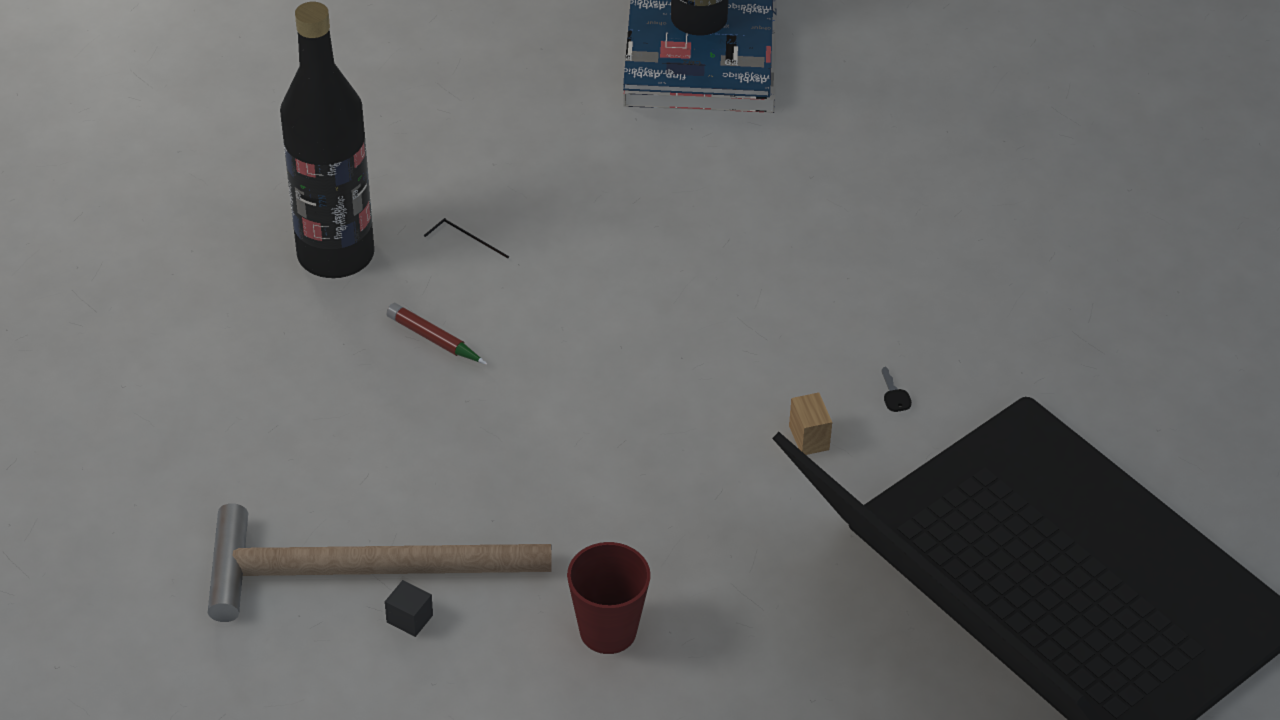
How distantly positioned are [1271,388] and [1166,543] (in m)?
0.234

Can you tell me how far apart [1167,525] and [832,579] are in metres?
0.305

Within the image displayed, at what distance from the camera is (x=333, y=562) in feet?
7.426

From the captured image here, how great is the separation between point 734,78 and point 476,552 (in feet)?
2.184

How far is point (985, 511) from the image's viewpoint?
2.326 m

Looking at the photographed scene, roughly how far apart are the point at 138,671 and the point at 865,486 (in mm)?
663

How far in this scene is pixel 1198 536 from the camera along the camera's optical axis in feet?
7.580

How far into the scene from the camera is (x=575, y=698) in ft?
7.209

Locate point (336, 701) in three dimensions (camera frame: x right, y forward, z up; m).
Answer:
(-0.255, 2.192, -0.287)

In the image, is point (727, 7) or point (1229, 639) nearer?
point (1229, 639)

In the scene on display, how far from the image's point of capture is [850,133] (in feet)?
8.779

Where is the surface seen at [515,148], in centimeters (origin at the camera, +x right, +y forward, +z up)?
(-12.7, 265.3, 21.5)

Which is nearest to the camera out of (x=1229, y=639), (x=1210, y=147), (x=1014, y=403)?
(x=1229, y=639)

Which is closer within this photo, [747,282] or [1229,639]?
[1229,639]

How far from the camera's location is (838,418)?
7.918ft

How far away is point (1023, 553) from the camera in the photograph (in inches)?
90.28

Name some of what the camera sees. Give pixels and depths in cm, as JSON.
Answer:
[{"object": "marker", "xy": [431, 332], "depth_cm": 246.0}, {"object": "block", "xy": [409, 608], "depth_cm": 222.1}]

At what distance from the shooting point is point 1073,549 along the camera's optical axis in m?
2.297
